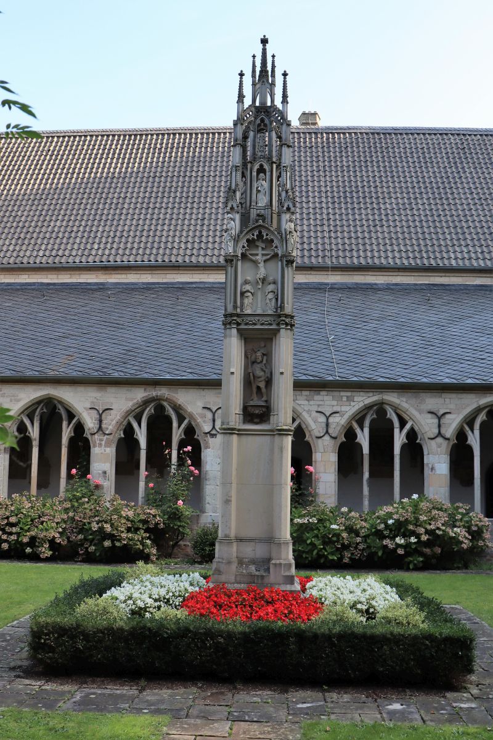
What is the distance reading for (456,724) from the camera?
6.87 meters

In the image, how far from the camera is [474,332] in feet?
63.3

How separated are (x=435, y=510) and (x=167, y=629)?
357 inches

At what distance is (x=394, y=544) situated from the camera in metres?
15.7

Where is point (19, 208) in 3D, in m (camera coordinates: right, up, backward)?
(-6.64, 4.73, -25.36)

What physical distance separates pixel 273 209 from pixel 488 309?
1149 cm

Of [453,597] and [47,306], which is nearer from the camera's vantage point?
[453,597]

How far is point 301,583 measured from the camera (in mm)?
10352

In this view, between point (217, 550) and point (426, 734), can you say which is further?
point (217, 550)

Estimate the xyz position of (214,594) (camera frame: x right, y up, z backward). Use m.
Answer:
(-0.34, -2.41, -9.34)

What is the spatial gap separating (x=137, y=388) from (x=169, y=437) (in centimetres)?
316

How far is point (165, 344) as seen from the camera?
19.0m

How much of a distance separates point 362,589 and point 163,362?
29.7 feet

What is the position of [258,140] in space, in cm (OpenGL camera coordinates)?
(15, 284, -1074)

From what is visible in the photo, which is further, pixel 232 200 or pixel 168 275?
pixel 168 275

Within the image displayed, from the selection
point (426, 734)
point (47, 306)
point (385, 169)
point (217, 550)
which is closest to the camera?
point (426, 734)

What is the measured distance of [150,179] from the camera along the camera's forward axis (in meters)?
25.8

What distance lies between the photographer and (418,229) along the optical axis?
23.6m

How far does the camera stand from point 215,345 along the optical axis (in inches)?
739

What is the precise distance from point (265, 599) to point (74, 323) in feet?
41.4

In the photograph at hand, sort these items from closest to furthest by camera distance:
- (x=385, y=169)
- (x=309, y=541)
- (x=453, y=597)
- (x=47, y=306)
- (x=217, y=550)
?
(x=217, y=550), (x=453, y=597), (x=309, y=541), (x=47, y=306), (x=385, y=169)

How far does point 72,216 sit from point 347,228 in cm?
785

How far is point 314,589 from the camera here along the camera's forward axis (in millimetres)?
9969
